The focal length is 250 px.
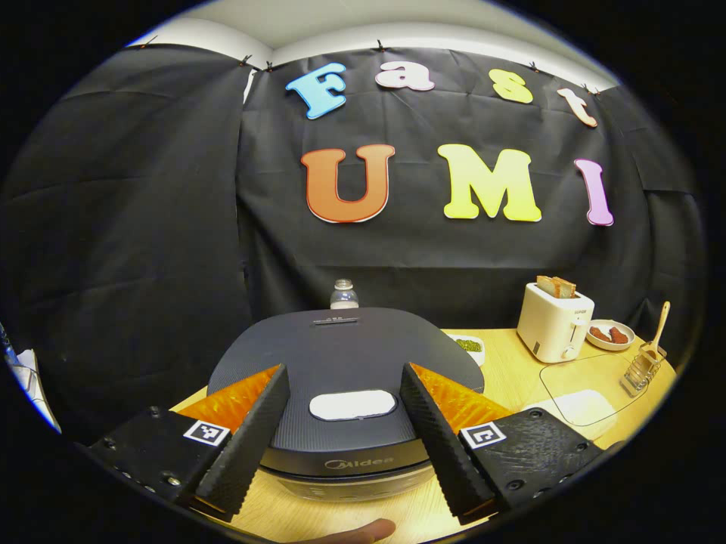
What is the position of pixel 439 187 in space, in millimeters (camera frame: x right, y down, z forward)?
(245, -307, 698)

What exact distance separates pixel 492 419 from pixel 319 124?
0.969 m

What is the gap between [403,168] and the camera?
707 mm

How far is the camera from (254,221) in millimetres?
792

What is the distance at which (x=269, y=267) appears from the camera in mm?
832

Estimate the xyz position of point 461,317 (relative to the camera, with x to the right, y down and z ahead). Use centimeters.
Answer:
(32.3, 16.9, 73.0)

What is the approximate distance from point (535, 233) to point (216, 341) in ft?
3.811

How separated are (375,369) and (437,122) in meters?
0.872

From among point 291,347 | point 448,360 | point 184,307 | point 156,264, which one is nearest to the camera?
point 448,360

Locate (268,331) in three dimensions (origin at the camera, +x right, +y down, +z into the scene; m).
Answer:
(-0.108, 0.077, 0.254)

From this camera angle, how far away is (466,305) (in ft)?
2.361

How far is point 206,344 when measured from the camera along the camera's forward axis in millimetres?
663

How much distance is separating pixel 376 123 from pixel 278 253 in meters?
0.631

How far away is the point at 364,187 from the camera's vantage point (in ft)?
2.410

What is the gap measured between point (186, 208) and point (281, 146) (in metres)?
0.422

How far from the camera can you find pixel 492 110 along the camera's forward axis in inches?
23.69

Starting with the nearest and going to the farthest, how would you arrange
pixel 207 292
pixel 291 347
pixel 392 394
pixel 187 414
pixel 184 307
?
1. pixel 187 414
2. pixel 392 394
3. pixel 291 347
4. pixel 184 307
5. pixel 207 292

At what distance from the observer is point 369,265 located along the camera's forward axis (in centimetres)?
76.1

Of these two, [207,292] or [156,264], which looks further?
[207,292]

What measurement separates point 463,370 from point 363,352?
9.0 centimetres

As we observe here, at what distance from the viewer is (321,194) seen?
2.475 feet

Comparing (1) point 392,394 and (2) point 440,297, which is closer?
(1) point 392,394

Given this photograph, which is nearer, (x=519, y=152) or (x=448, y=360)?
(x=448, y=360)
